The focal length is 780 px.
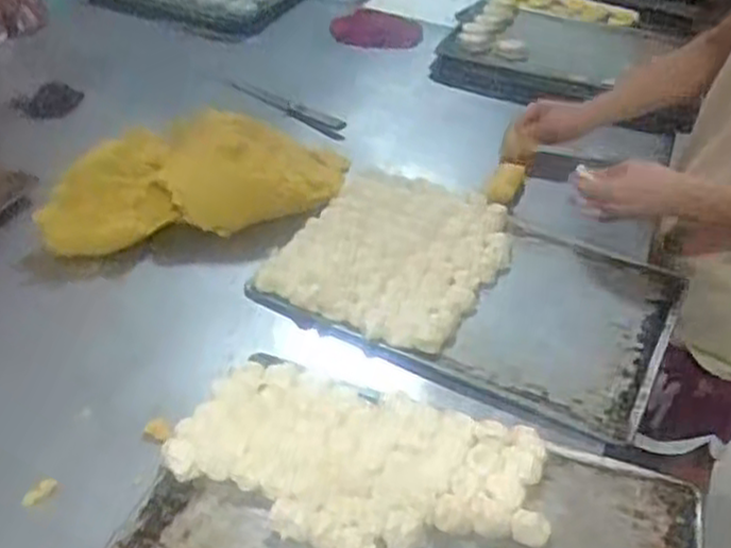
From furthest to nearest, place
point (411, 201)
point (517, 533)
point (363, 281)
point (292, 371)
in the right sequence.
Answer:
point (411, 201), point (363, 281), point (292, 371), point (517, 533)

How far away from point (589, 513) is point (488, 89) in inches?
34.65

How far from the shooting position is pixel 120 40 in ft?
5.36

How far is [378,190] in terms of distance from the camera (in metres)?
1.06

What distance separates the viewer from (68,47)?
1660mm

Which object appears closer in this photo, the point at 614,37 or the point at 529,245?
the point at 529,245

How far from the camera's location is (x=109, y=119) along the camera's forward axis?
1218 mm

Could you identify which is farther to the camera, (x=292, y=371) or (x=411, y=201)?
(x=411, y=201)

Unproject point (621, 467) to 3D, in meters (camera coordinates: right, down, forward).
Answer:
(0.238, 0.181, 0.728)

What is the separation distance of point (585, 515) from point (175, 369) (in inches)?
16.88

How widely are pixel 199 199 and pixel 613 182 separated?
518mm

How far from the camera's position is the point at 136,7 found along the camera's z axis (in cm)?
171.5

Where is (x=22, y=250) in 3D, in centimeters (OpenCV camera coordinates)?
(-41.4, -2.9, 94.6)

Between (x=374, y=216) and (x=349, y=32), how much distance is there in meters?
0.76

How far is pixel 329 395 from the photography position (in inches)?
30.42

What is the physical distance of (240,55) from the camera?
1.61 m

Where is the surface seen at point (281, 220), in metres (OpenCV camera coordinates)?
(-0.108, -0.068, 0.996)

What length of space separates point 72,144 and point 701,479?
1.09 m

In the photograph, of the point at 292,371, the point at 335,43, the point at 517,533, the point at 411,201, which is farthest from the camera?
the point at 335,43

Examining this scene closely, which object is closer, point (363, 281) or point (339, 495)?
point (339, 495)

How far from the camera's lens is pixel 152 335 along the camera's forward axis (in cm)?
84.3

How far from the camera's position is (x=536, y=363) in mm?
834

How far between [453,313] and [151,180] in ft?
1.32
